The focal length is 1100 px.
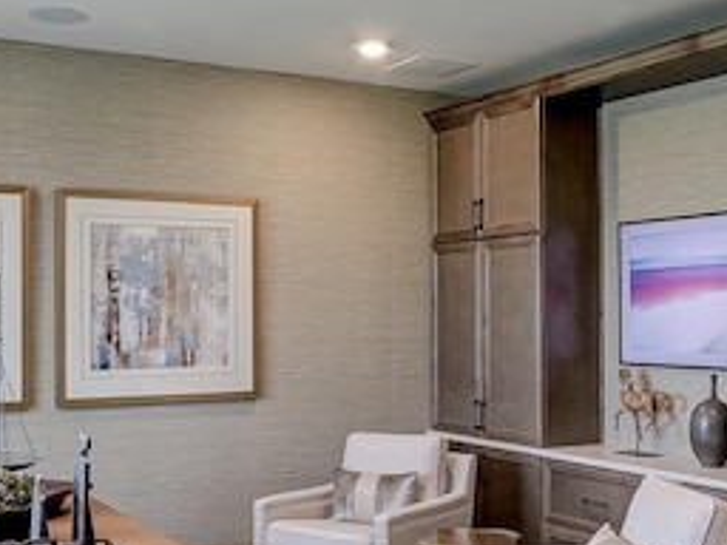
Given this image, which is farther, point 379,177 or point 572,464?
point 379,177

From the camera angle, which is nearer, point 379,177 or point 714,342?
point 714,342

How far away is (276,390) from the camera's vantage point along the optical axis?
5695mm

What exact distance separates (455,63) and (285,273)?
1.38 meters

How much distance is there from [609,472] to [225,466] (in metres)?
1.96

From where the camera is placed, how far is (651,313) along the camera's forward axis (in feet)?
16.3

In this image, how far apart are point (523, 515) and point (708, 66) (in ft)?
7.33

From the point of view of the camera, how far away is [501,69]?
18.6 ft

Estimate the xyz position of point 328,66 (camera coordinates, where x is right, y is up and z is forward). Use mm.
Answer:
(-167, 1035, 5640)

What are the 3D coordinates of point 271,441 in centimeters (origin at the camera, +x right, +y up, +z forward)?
(-46, -86, 567)

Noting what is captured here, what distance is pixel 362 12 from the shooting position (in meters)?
4.62

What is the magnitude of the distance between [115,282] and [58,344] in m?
0.39

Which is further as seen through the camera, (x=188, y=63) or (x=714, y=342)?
(x=188, y=63)

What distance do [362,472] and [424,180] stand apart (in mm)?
1832

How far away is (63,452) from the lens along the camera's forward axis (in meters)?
5.24

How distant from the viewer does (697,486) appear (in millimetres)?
4172

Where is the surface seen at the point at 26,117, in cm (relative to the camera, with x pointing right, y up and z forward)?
(-151, 70, 523)

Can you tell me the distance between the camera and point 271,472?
18.6ft

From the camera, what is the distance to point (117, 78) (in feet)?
17.8

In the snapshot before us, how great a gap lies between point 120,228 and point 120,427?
3.08 ft

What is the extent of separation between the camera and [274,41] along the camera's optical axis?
5.15m
